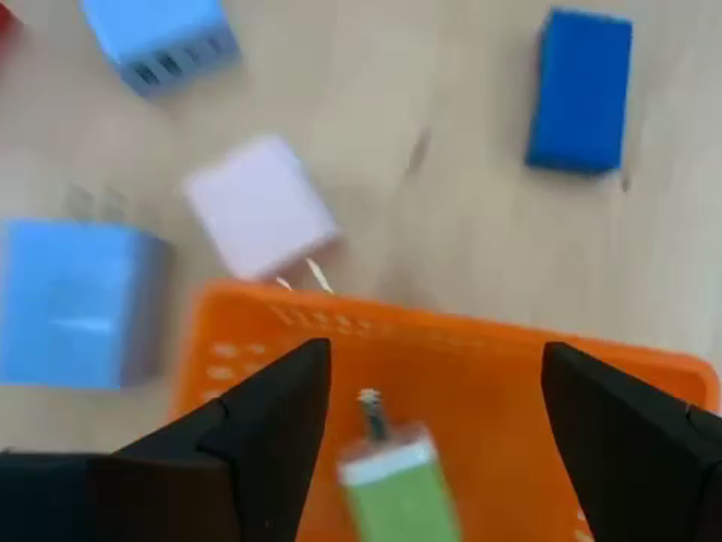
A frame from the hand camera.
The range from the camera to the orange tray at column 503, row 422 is 0.187m.
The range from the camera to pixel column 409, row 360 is 0.189m.
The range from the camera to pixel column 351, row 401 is 0.187m.
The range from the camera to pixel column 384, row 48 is 0.205m.
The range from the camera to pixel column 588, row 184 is 0.199m.
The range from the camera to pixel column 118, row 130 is 0.200m.
